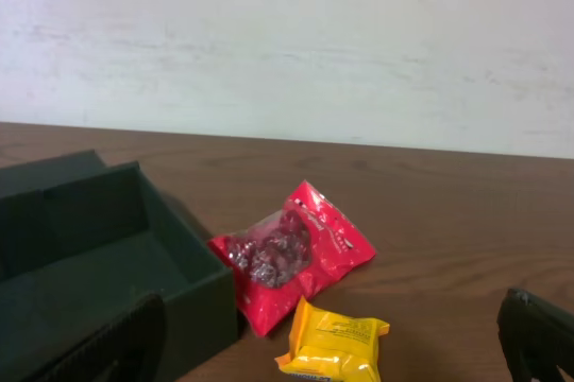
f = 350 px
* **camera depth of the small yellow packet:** 241 mm
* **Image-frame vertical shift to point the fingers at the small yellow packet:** down
